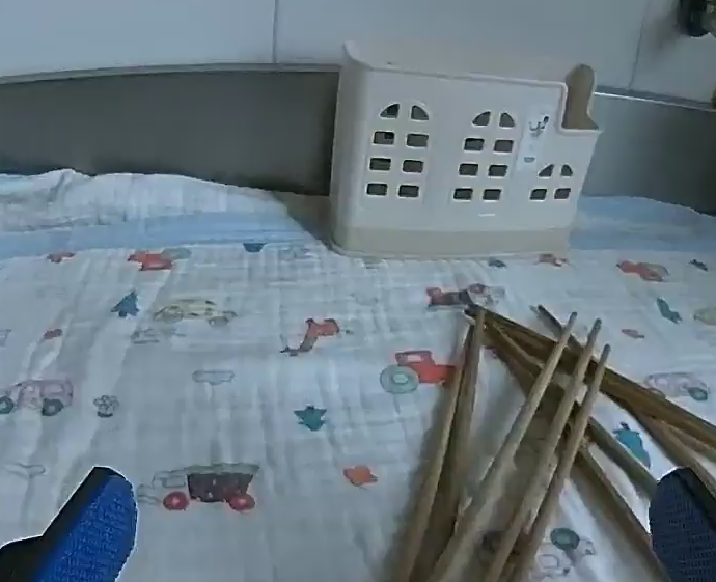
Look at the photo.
**Question:** Relative to the camera, is the printed cloth @ <201, 351> farther off than the surface at <54, 555>?
**Answer:** Yes.

**Question:** What's the length of the vector from the surface at <514, 126> to the printed cloth @ <201, 351>? Give it in inches. Reply in plain English.
**Answer:** distance from the surface at <514, 126> to the printed cloth @ <201, 351> is roughly 9.9 inches

**Question:** Based on this photo, what's the distance between the surface at <3, 233> and the surface at <560, 349>? Give it in inches. Reply in plain English.
**Answer:** A string stretched from the surface at <3, 233> to the surface at <560, 349> would measure 16.2 inches.

